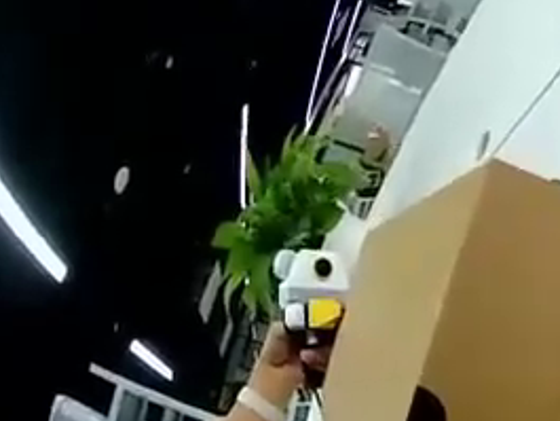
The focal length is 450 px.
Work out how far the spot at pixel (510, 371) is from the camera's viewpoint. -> 94 mm
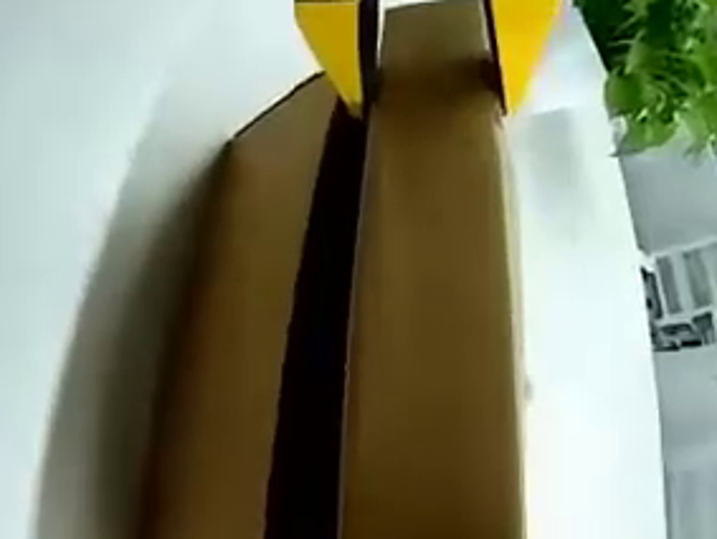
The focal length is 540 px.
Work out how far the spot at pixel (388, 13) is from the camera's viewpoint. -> 214 mm
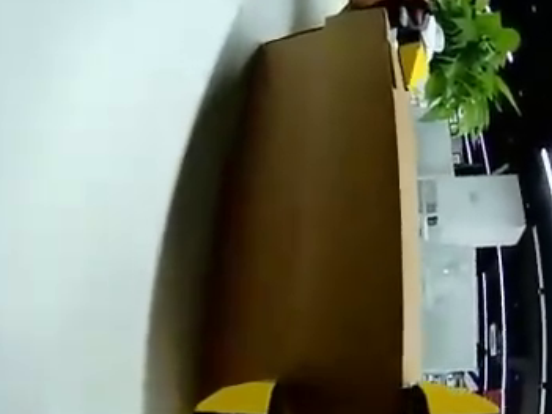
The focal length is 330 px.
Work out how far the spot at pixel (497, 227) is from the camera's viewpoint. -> 4429 mm
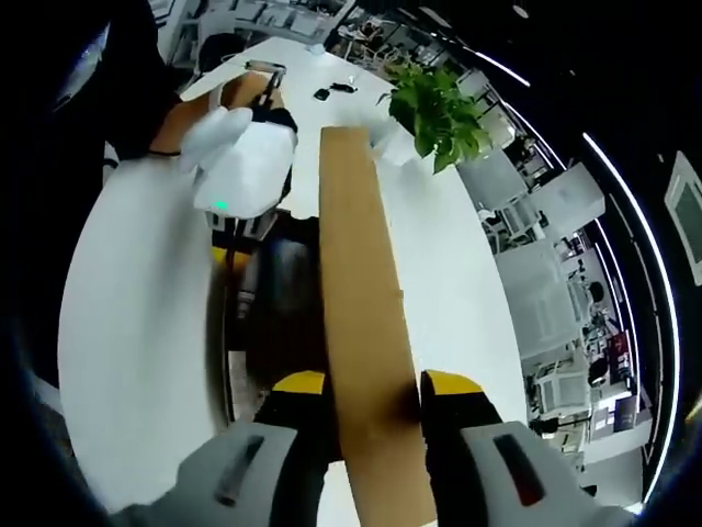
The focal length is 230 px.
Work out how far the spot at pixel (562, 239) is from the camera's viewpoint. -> 3369 mm
